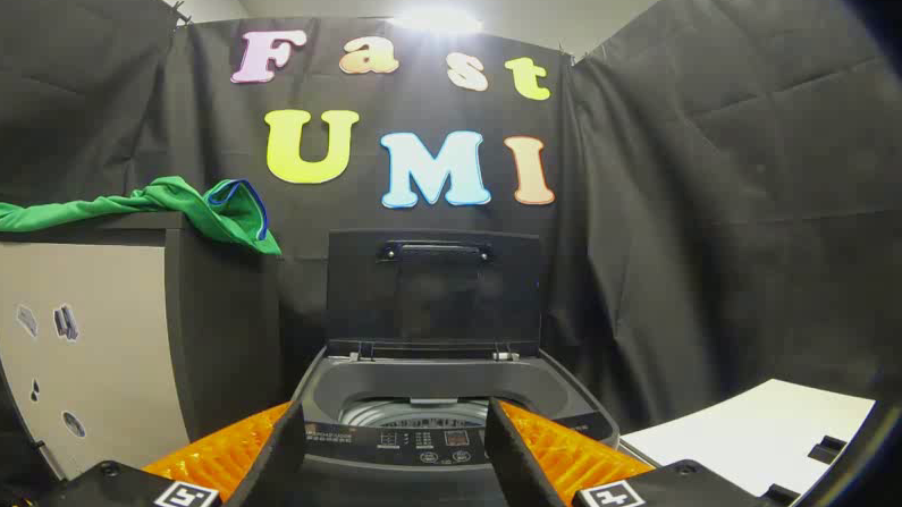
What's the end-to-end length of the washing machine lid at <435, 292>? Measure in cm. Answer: 33.9
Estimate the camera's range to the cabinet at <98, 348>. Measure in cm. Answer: 25.8
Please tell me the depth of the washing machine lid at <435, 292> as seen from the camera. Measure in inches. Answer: 22.4
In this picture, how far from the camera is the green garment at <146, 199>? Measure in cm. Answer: 25.4
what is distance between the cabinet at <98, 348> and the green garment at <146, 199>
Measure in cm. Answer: 17.5
